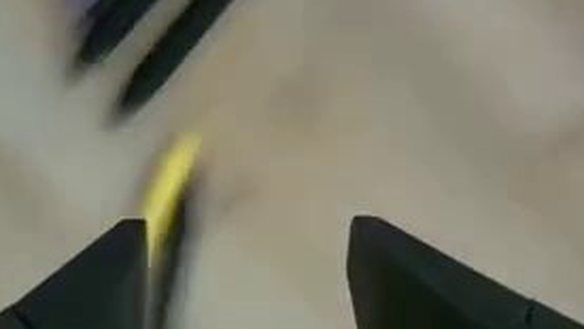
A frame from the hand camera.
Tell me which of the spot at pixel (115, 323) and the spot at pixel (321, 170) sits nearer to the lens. spot at pixel (115, 323)
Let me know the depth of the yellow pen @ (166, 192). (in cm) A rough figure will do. 22
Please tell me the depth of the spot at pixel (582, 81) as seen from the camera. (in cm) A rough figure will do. 24
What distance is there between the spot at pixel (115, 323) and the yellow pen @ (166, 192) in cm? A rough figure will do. 15
